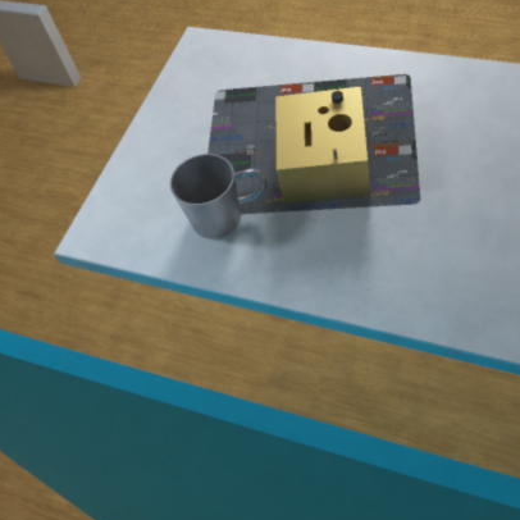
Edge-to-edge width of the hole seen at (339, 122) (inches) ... 1.4
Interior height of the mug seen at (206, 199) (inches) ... 3.5
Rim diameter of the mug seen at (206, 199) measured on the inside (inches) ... 3.4
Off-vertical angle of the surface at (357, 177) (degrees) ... 0
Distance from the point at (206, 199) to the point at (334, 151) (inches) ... 8.6
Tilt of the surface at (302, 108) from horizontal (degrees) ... 0
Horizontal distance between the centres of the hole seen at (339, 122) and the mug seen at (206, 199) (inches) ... 8.5
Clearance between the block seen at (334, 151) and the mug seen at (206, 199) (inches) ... 0.7
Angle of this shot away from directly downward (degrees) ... 35
